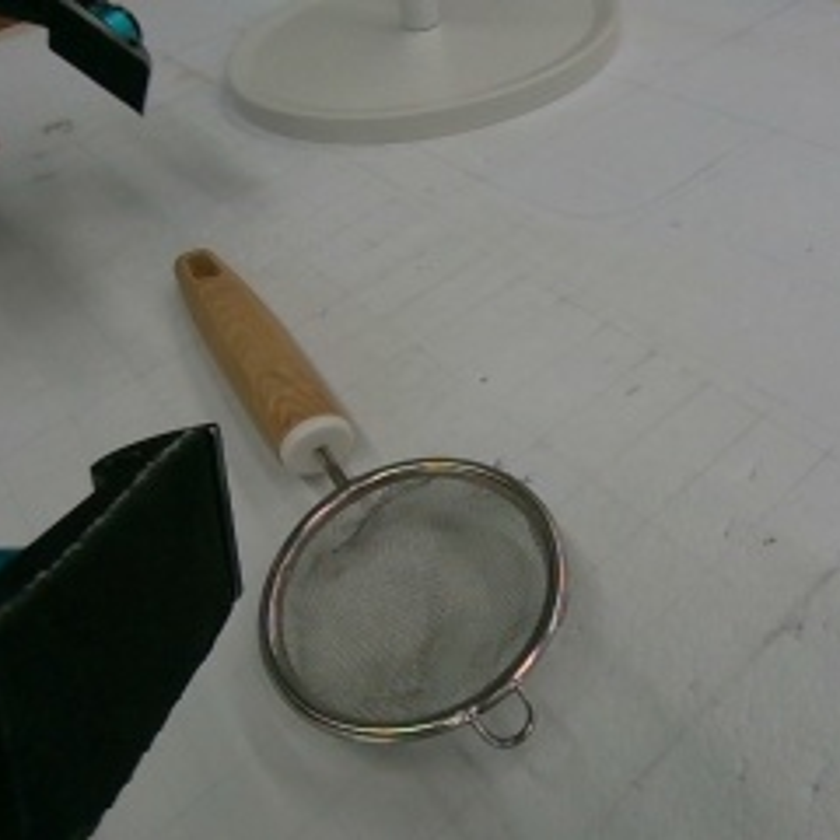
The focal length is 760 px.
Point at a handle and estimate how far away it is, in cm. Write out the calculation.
Location: (281, 390)
Opposite edges: (229, 378), (290, 337)
Apparent span = √((290 − 229)² + (378 − 337)²) = 73 px
Real span ≈ 2.1 cm
Depth = focal length × real span ÷ apparent span = 760 × 2.1 ÷ 73 = 21.9 cm
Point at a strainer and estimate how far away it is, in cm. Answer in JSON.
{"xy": [414, 586], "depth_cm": 18.4}
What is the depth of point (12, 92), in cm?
43.4
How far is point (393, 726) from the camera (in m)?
0.146
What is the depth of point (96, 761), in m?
0.063
